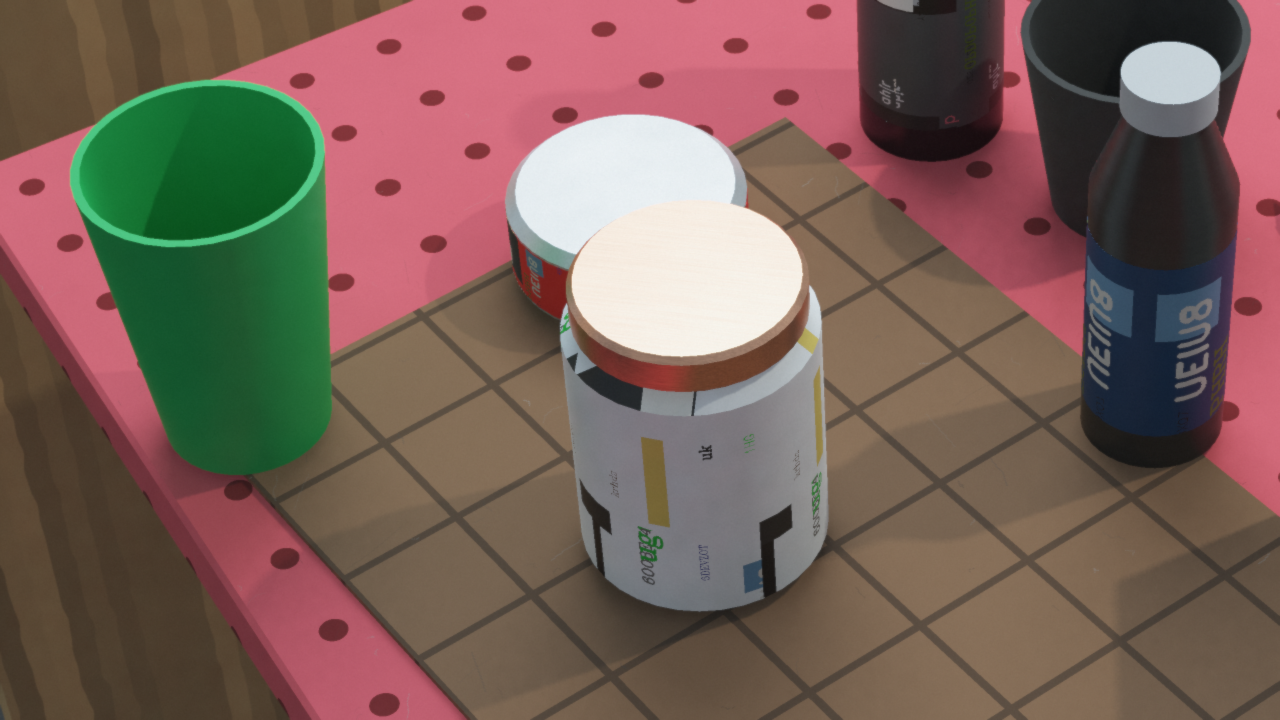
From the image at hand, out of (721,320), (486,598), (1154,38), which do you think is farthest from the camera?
(1154,38)

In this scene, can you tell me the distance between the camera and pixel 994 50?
1222 millimetres

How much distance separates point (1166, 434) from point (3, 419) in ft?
2.184

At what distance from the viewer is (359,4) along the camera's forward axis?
60.73 inches

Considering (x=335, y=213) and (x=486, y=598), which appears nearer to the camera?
(x=486, y=598)

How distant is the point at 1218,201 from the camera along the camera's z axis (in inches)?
41.40

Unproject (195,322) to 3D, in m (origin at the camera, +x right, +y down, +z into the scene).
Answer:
(-0.142, -0.012, 1.087)

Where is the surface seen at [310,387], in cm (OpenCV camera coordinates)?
(-11.0, 0.9, 113.4)

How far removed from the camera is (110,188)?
1114mm

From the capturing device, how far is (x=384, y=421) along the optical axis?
3.810ft

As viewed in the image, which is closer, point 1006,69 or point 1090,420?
point 1090,420

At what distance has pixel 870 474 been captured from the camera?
3.702 feet

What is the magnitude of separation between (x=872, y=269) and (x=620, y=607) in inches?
7.03

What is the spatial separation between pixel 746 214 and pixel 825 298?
0.467 ft

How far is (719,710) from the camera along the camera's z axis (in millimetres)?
1059

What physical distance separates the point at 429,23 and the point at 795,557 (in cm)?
33.5

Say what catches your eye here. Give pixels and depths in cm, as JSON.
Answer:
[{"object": "jar", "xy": [696, 405], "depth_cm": 102.1}]

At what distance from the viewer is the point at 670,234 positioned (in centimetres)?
105.0
